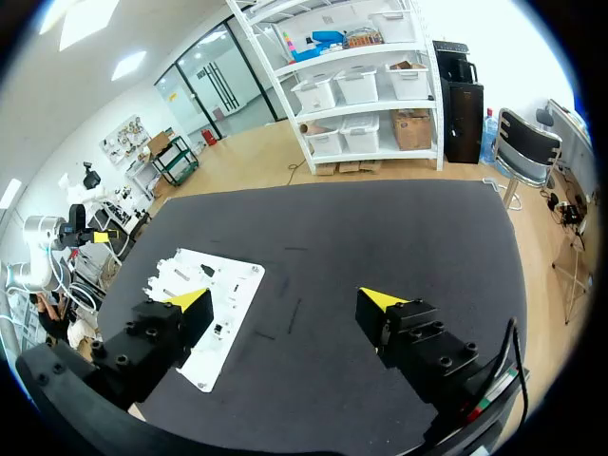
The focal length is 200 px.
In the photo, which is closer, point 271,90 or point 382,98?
point 382,98

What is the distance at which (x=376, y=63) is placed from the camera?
3.485ft

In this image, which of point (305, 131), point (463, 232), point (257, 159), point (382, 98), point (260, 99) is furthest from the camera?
point (260, 99)

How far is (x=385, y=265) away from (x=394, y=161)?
1411 millimetres

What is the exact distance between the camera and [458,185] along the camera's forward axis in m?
0.298

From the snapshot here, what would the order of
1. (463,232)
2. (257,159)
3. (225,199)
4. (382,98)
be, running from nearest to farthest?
1. (463,232)
2. (225,199)
3. (382,98)
4. (257,159)

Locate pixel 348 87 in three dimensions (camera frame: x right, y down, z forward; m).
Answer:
(0.359, -0.864, 1.053)

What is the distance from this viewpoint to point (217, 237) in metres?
0.476

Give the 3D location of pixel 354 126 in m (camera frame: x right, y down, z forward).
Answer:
(0.443, -0.676, 1.271)

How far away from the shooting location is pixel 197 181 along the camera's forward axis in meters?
2.681

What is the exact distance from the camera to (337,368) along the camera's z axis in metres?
0.203

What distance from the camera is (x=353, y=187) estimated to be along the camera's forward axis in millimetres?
409

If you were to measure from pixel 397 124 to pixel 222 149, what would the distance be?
2.834m

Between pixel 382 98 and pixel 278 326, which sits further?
pixel 382 98

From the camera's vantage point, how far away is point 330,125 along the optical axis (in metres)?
1.411

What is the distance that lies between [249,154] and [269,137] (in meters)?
0.410

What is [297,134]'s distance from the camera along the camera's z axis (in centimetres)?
145.8

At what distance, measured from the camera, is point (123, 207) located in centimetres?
268.7

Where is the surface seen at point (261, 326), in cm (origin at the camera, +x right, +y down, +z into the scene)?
(-4.8, 16.4, 28.3)

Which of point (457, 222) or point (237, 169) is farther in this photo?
point (237, 169)

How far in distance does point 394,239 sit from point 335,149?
1317 mm

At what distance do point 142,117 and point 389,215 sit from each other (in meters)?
4.456

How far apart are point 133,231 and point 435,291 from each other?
10.257 feet
